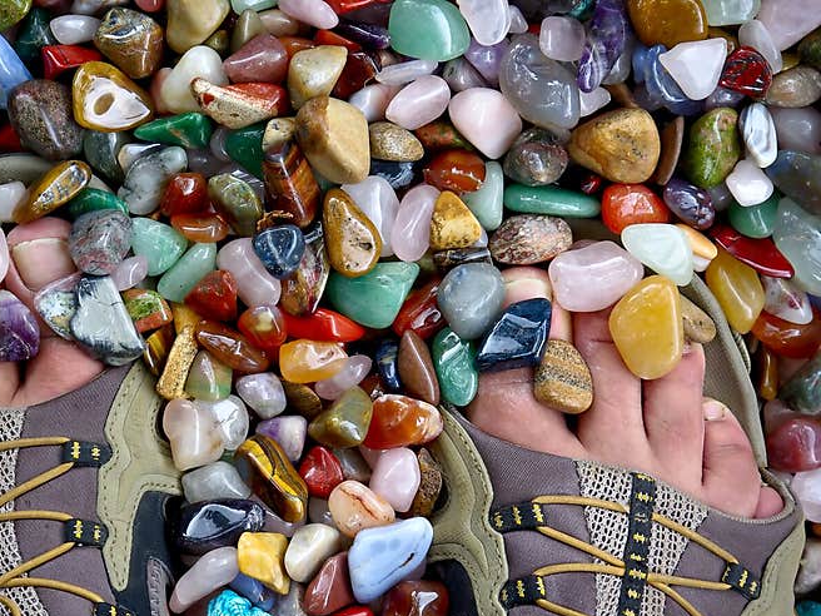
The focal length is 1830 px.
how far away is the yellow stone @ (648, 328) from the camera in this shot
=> Depth: 595 mm.
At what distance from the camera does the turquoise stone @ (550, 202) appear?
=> The depth is 606 mm.
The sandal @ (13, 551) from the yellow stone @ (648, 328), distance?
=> ~218 mm
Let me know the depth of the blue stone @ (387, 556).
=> It's 596 mm away.
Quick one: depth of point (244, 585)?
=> Looks like 600 mm.
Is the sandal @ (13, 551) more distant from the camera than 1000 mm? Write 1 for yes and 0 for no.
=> 0
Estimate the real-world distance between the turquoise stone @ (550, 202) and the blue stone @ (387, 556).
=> About 129 mm apart.
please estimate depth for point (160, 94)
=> Roughly 606 mm.
